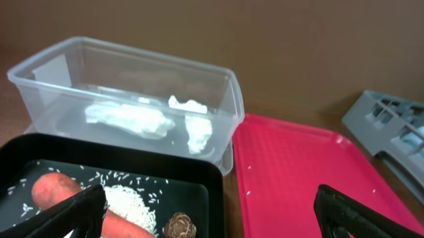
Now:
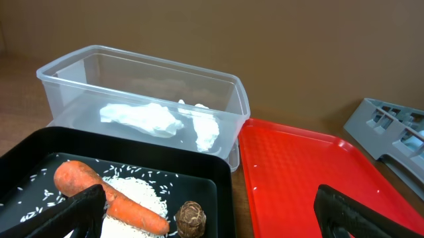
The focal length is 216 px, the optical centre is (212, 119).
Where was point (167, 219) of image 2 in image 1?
[156, 232]
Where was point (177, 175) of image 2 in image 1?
[167, 181]
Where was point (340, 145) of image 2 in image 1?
[337, 142]
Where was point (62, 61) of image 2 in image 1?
[39, 59]
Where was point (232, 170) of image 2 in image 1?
[225, 174]
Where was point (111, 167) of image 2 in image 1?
[97, 174]
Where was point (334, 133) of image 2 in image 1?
[332, 128]
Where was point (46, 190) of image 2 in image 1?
[24, 204]
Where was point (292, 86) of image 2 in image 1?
[290, 78]
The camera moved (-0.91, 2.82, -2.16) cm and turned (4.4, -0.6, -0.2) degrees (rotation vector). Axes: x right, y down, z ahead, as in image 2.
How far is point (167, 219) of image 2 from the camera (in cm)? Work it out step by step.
Same point in image 1: (156, 232)
Lens distortion: small
Without the rotation = (156, 232) rotated by (-4.4, 0.6, 0.2) degrees = (156, 253)
Disparity in y = 253 - 219 = 34 px
Pixels from centre = 253 - 119 = 134 px
Depth = (focal length * move down - pixels from centre * move ahead) / disparity = (216 * 2.82 - 134 * (-2.16)) / 34 = (609.12 - (-289.44)) / 34 = 898.56 / 34 = 26.4 cm
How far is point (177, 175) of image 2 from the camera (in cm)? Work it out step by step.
Same point in image 1: (167, 181)
Lens distortion: small
Without the rotation = (167, 181) rotated by (-4.4, 0.6, 0.2) degrees = (168, 199)
Disparity in y = 199 - 175 = 24 px
Pixels from centre = 199 - 119 = 80 px
Depth = (focal length * move down - pixels from centre * move ahead) / disparity = (216 * 2.82 - 80 * (-2.16)) / 24 = (609.12 - (-172.8)) / 24 = 781.92 / 24 = 32.6 cm
